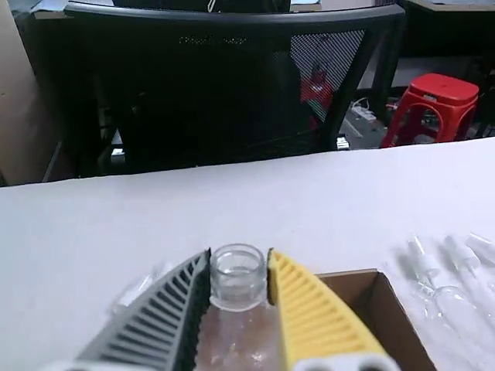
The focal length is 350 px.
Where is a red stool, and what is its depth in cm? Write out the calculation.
Pixel: (433, 108)
Edge pixels: (398, 103), (465, 131)
Size in pixels = √((465 - 398)² + (131 - 103)²) = 73 px
Actual size ≈ 33.1 cm
Distance = focal length · actual size / size in pixels = 350 · 33.1 / 73 = 158.7 cm
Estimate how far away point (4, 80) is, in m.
1.071
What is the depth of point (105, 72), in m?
0.534
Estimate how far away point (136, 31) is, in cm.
47.4
